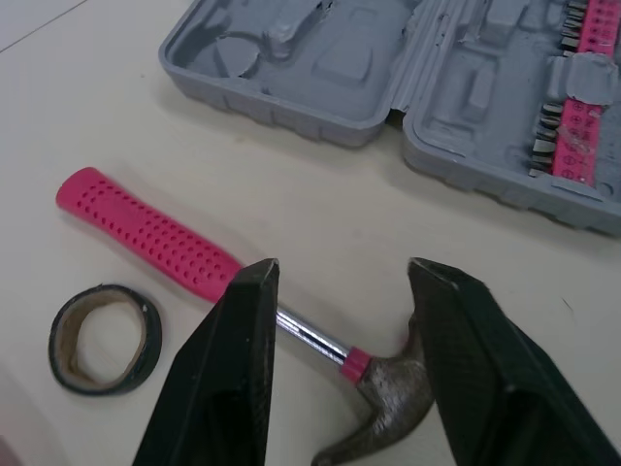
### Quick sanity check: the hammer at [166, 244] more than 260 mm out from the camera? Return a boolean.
false

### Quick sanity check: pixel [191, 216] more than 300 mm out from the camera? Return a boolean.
false

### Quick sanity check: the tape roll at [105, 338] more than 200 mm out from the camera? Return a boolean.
false

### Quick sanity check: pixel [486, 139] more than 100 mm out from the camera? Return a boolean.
true

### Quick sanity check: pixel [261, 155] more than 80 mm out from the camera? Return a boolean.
true

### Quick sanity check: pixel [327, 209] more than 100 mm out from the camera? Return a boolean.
true

